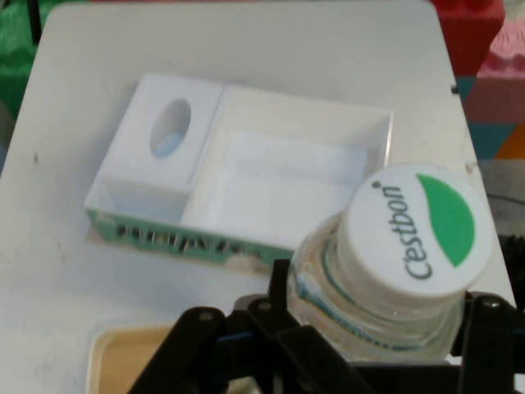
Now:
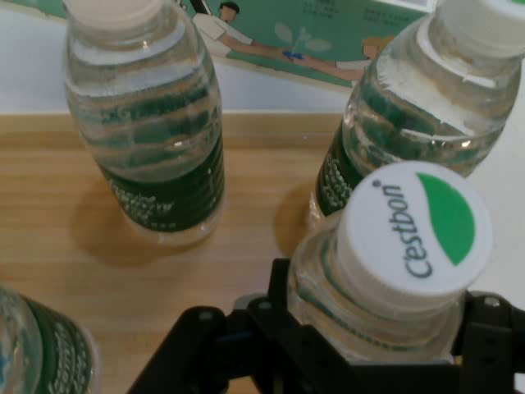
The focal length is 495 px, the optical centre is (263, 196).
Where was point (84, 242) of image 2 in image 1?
out of view
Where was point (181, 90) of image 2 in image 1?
hidden
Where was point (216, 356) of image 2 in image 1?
moved
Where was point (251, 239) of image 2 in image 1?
out of view
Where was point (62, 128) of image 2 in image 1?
[155, 335]
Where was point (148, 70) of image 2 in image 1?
hidden
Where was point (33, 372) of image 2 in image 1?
out of view
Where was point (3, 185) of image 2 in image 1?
[120, 377]
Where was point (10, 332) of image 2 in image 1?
out of view
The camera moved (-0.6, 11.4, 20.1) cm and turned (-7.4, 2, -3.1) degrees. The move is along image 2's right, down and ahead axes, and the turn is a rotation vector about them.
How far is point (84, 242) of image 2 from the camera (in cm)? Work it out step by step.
Match in image 1: out of view, so can't triangulate
Estimated depth ≈ 30.1 cm
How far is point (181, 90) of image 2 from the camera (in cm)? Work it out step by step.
Match in image 1: hidden, so can't triangulate
Estimated depth ≈ 17.5 cm
